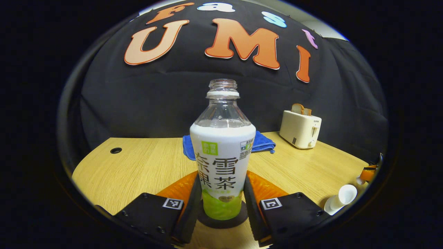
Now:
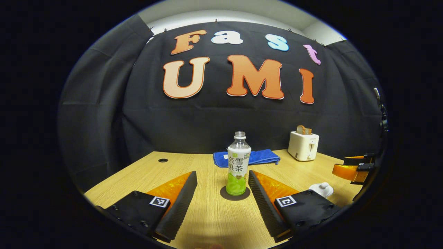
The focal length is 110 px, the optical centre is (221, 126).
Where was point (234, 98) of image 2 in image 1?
[215, 61]
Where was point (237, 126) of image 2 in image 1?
hidden
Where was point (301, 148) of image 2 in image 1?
[302, 132]
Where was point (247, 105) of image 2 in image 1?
[233, 71]
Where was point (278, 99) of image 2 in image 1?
[273, 68]
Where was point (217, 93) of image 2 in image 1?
[191, 55]
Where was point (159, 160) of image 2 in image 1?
[111, 151]
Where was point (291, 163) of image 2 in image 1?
[289, 151]
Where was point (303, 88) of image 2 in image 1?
[300, 64]
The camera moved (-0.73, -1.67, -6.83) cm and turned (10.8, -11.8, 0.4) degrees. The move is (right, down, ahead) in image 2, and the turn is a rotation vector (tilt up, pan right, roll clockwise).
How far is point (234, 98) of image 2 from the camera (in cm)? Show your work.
Same point in image 1: (215, 61)
Lens distortion: too large to triangulate
Estimated depth ≈ 22.6 cm
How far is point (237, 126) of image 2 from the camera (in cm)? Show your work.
Same point in image 1: hidden, so can't triangulate
Estimated depth ≈ 23.7 cm
